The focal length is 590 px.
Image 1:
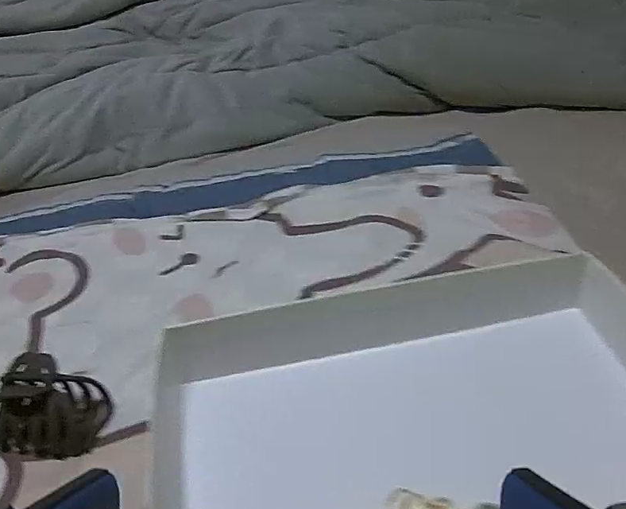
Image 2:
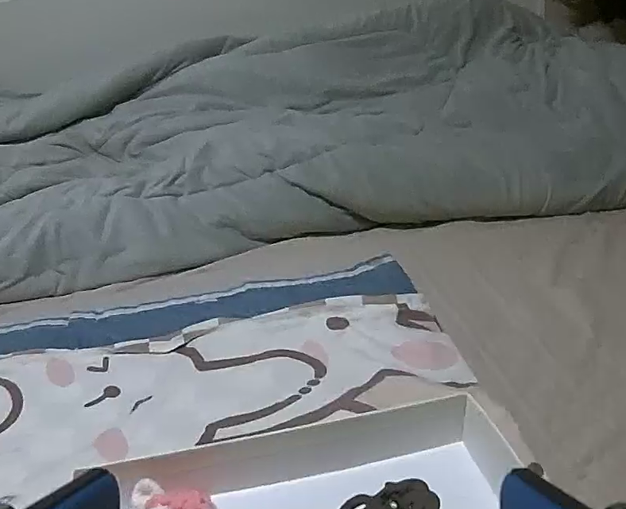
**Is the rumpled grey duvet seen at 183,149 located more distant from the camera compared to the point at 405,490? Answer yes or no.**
yes

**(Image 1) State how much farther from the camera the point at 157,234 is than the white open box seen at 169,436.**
The point at 157,234 is 0.221 m farther back.

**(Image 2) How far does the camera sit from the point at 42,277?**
I'd estimate 0.755 m.

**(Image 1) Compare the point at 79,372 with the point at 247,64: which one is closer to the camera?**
The point at 79,372 is nearer.

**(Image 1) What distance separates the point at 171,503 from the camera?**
Roughly 0.295 m.

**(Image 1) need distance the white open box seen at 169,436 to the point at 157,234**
My estimate is 0.263 m.

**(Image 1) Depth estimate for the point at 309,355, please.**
That's 0.406 m.

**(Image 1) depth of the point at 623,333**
About 0.370 m from the camera.

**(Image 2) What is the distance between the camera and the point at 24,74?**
About 1.130 m from the camera.

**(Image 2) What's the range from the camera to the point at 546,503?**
0.101 m.

